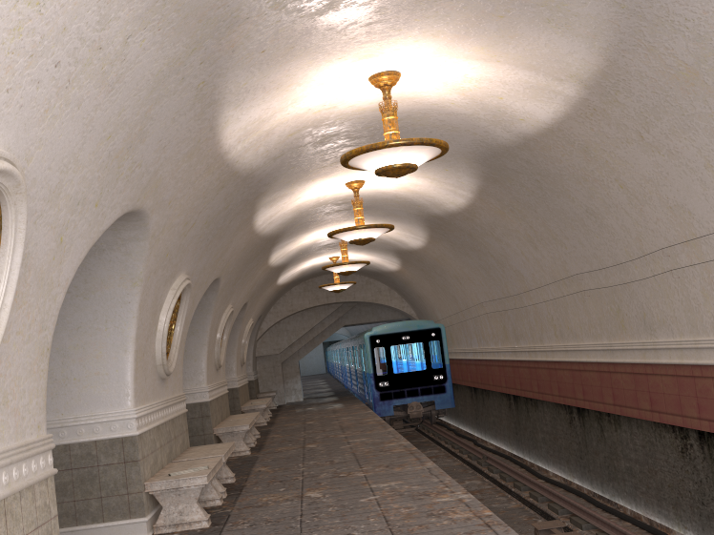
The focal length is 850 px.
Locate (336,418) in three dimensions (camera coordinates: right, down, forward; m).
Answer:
(-0.48, 3.51, 19.59)

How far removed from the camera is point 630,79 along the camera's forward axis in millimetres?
6815

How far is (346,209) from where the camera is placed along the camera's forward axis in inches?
590

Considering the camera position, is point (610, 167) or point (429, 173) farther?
point (429, 173)

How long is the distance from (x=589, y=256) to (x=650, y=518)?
3.34 meters

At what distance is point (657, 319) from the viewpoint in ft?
30.5

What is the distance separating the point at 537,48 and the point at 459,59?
79 centimetres

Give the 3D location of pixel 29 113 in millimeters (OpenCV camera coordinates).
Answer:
(-1566, -733, 4065)

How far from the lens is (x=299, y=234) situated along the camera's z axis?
16.2 m

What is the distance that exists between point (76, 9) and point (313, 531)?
196 inches

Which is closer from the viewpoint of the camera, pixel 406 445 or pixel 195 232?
pixel 195 232

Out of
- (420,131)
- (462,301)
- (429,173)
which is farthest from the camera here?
(462,301)

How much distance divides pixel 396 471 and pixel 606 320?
10.8 ft

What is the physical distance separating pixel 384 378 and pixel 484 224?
9.48 metres

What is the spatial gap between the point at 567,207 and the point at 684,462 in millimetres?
3201

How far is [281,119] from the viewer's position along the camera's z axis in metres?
8.14

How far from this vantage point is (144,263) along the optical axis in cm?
775

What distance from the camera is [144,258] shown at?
303 inches

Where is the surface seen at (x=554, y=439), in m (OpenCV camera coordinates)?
(3.34, 2.91, 14.26)

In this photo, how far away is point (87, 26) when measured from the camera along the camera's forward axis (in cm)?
408

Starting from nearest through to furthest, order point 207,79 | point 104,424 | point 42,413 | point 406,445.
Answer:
point 42,413 < point 207,79 < point 104,424 < point 406,445

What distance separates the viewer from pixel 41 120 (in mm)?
4234

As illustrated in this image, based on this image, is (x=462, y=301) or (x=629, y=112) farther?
(x=462, y=301)
